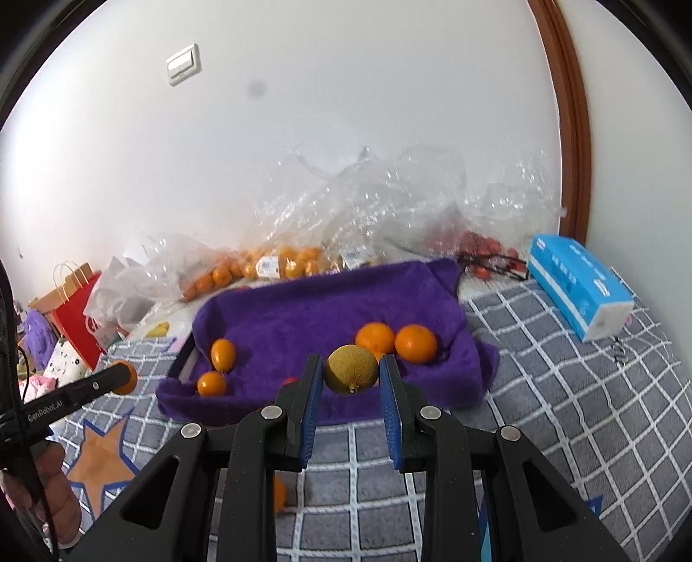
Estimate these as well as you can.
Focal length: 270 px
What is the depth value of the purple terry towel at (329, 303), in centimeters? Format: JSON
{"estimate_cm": 37.0}
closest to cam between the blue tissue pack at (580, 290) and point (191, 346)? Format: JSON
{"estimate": "blue tissue pack at (580, 290)"}
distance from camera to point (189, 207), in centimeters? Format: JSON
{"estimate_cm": 50.4}
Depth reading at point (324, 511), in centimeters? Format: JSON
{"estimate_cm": 14.7}
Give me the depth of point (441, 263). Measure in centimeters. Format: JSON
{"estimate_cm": 37.5}
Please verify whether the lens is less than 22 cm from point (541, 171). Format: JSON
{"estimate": false}
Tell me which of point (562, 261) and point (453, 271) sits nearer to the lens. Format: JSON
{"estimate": "point (562, 261)"}
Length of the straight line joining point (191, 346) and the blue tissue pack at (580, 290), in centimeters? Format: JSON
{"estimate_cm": 47.9}
